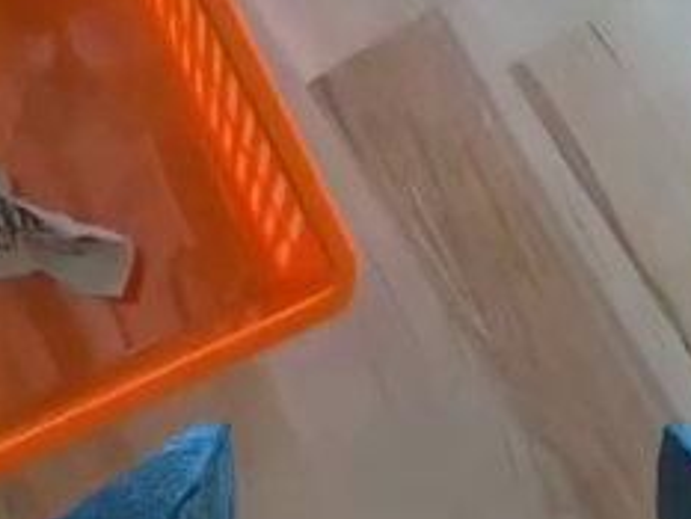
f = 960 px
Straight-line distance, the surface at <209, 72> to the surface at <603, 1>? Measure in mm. 102 millimetres
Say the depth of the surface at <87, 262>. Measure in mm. 221 millimetres
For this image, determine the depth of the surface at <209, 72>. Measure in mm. 203 millimetres
